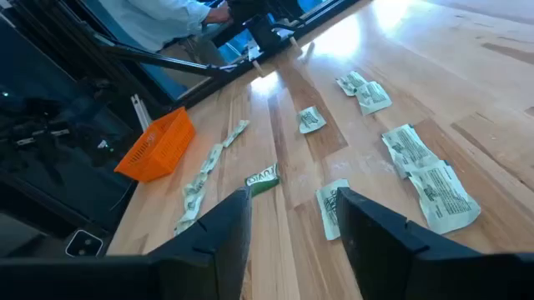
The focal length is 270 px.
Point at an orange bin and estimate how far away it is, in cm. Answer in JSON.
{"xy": [148, 162], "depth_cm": 47.5}
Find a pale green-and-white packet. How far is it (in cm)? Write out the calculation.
Pixel: (412, 157)
Opposite edges: (391, 157), (421, 141)
Span in the image = √((421 - 391)² + (157 - 141)²) = 34 px
True span ≈ 3.0 cm
Distance = focal length × true span / span in the image = 270 × 3.0 / 34 = 23.8 cm
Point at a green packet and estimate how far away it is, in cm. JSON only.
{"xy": [262, 180], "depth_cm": 33.1}
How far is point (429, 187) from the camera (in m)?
0.21
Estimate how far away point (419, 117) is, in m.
0.28
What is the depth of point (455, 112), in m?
0.25
